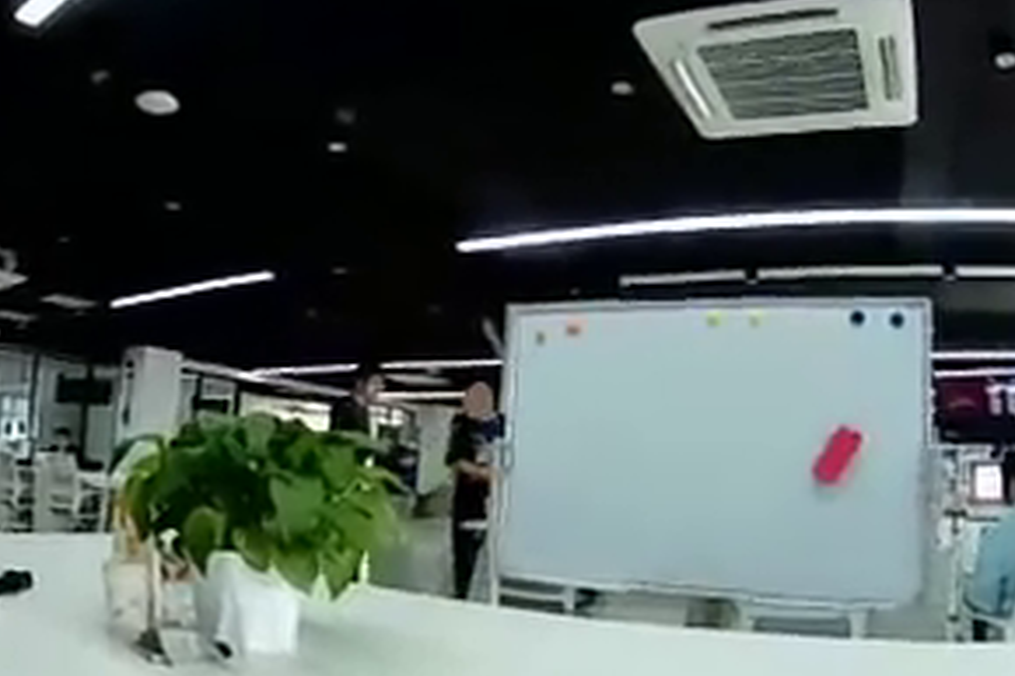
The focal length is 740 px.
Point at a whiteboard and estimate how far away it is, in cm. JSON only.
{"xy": [670, 422], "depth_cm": 149.7}
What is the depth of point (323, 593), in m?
1.294
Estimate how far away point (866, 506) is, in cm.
131.9
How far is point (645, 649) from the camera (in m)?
1.014
